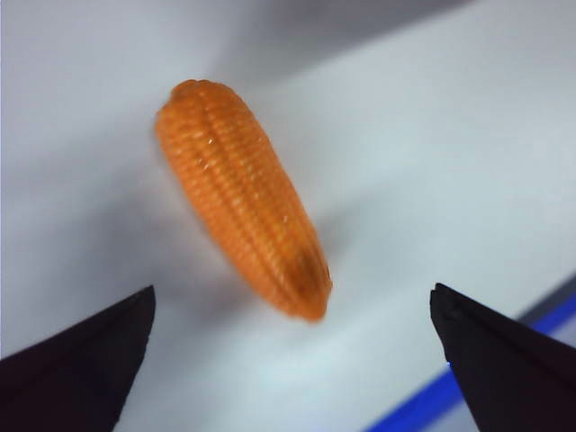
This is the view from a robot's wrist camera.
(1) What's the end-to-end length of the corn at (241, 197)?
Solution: Around 13.5 cm, longest side.
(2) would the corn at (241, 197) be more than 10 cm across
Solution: no
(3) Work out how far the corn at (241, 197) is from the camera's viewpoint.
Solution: Depth: 18.7 cm.
